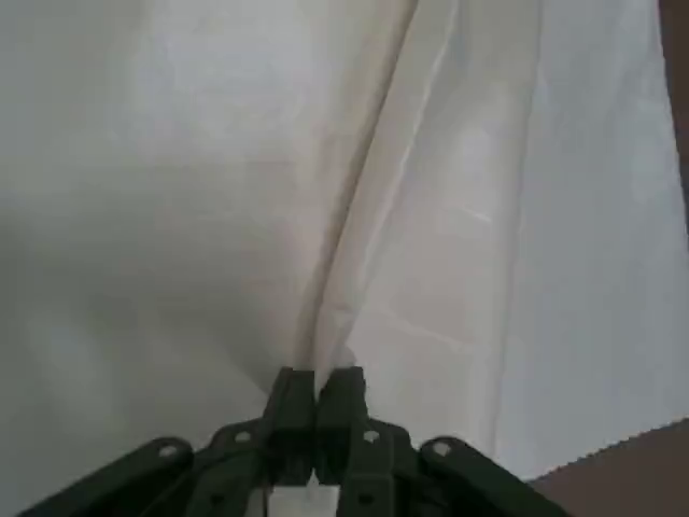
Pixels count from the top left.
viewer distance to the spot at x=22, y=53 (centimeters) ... 14.1
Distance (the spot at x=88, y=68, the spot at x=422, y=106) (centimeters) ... 12.5
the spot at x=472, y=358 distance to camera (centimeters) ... 19.5
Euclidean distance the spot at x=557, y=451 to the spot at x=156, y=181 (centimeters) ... 22.6
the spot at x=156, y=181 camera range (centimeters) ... 15.4
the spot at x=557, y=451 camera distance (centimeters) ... 21.1
